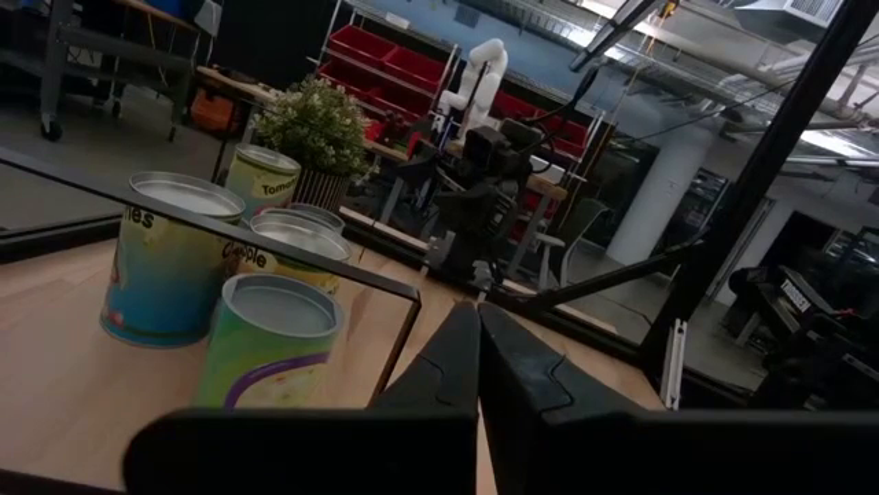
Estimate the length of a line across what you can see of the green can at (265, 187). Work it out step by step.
True span ≈ 6.4 cm
Opposite edges: (229, 176), (291, 196)
Apparent span = √((291 - 229)² + (196 - 176)²) = 65 px
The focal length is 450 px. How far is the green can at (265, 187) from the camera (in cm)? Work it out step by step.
Depth = focal length · true span / apparent span = 450 · 6.4 / 65 = 44.3 cm
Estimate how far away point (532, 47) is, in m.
4.79
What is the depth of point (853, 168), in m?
4.34
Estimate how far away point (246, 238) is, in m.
0.27
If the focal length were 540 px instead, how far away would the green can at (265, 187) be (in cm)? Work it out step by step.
Depth = focal length · true span / apparent span = 540 · 6.4 / 65 = 53.2 cm
